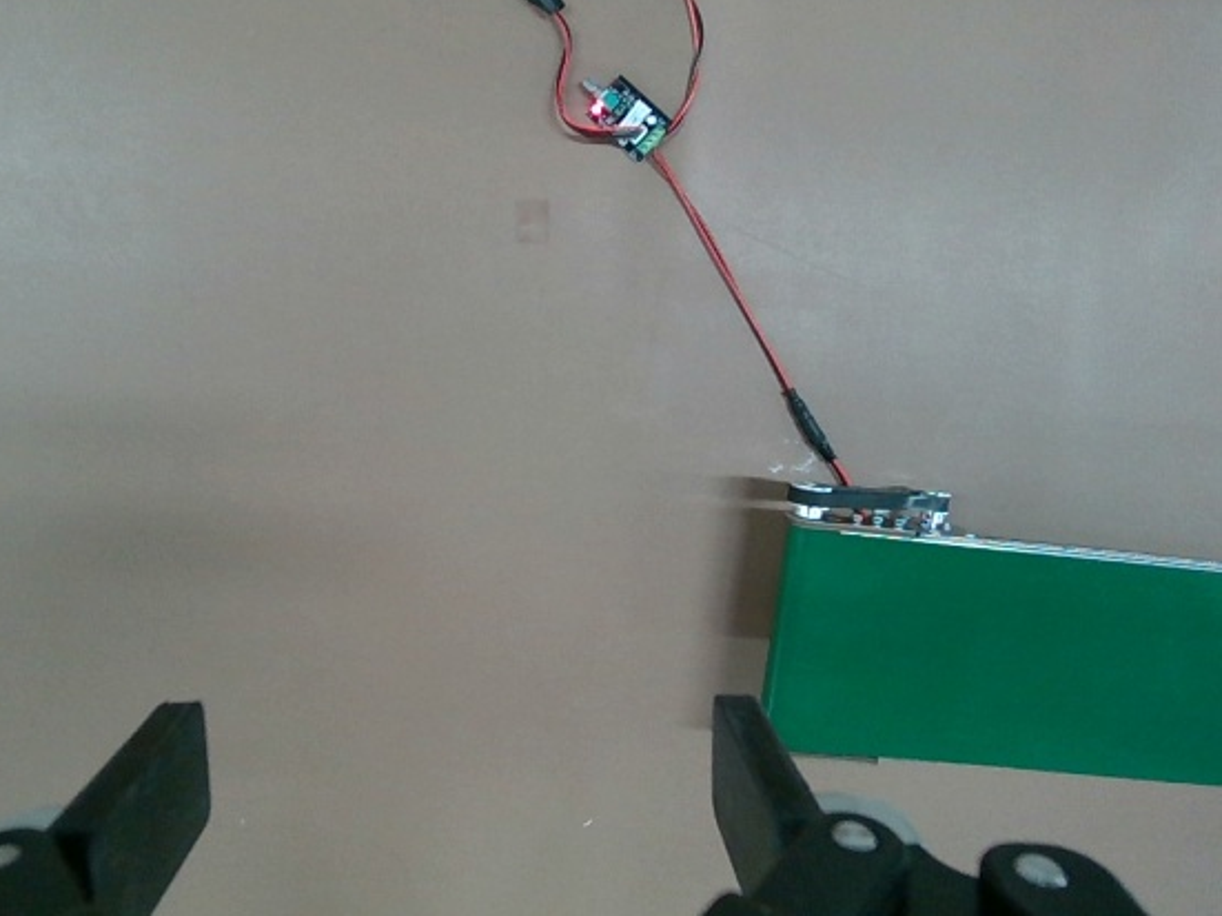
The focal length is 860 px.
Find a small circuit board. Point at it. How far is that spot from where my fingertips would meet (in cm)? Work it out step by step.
Where the fingertips would meet: at (465, 718), depth: about 16.4 cm
Small circuit board: at (617, 105), depth: about 57.7 cm
Ahead = object depth - fingertip depth = 57.7 - 16.4 = 41.3 cm
Right of the fingertips: about 7.6 cm
Down from the fingertips: about -25.6 cm
Distance = sqrt(ahead^2 + right^2 + down^2) = sqrt(41.3^2 + 7.6^2 + (-25.6)^2) = 49.2 cm
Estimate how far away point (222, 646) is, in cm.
60.4
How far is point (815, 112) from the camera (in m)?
0.59
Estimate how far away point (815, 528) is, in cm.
55.0
